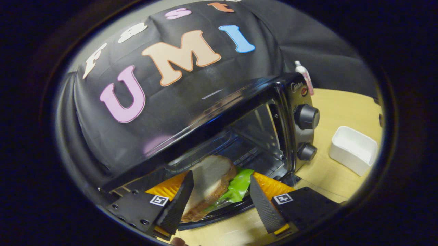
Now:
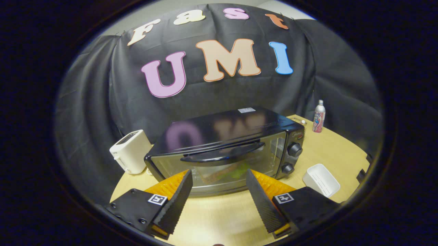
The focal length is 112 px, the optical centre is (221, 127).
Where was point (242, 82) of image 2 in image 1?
[205, 73]
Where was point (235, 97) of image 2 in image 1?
[204, 92]
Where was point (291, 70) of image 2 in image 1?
[252, 46]
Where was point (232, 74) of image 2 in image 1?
[190, 69]
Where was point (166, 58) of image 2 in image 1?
[118, 78]
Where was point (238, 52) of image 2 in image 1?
[188, 45]
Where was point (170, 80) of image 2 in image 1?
[129, 100]
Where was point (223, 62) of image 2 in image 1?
[176, 60]
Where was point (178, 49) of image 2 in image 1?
[126, 64]
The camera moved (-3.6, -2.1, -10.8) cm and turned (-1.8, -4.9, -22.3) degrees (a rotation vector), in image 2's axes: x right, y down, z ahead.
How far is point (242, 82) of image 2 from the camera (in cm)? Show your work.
Same point in image 1: (205, 73)
Lens distortion: too large to triangulate
Depth ≈ 59.0 cm
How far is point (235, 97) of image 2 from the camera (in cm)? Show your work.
Same point in image 1: (204, 92)
Lens distortion: too large to triangulate
Depth ≈ 62.7 cm
